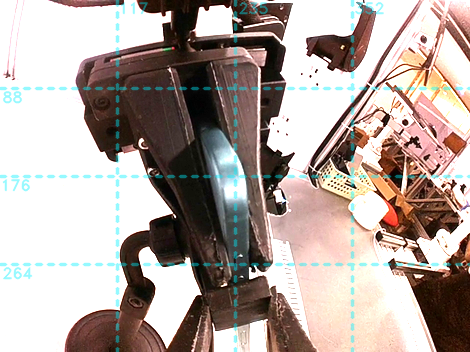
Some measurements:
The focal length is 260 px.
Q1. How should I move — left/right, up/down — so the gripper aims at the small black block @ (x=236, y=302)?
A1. 0.0 in left / 0.4 in up.

